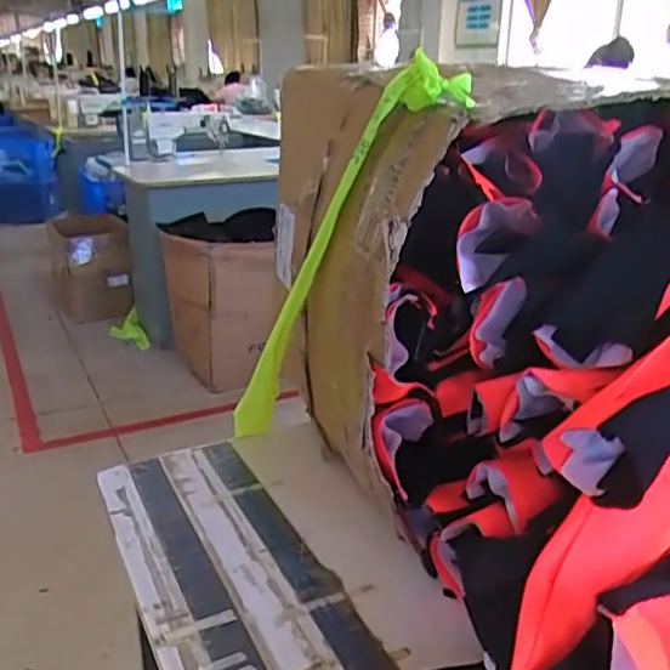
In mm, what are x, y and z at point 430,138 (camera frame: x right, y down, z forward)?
(75, -153, 548)

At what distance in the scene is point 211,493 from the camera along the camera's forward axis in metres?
0.800

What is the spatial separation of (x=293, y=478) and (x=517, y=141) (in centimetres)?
45.9

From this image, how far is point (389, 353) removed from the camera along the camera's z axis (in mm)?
593

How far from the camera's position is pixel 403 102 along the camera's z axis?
618 millimetres

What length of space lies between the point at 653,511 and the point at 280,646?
0.321 m

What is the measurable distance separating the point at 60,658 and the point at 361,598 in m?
1.144

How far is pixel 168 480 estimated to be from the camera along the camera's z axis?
0.822 metres

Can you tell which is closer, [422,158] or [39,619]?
[422,158]

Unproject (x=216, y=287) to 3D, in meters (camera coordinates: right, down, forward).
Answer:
(-0.417, -0.169, 2.466)

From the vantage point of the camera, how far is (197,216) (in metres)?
2.892

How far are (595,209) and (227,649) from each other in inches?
23.23

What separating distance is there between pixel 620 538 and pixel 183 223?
8.573 ft

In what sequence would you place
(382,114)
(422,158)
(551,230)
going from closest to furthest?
(422,158), (382,114), (551,230)

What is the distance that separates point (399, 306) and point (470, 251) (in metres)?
0.081

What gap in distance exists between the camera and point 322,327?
2.460 feet

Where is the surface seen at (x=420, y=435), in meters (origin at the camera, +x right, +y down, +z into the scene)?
(0.087, 0.101, 0.708)

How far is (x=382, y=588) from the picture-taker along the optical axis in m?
0.671

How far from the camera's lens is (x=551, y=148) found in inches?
28.54

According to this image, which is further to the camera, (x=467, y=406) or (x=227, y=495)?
(x=227, y=495)

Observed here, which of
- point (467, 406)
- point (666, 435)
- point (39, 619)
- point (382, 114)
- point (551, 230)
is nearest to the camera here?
point (666, 435)

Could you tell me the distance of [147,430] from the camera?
2407 mm

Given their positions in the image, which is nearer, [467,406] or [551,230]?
[467,406]
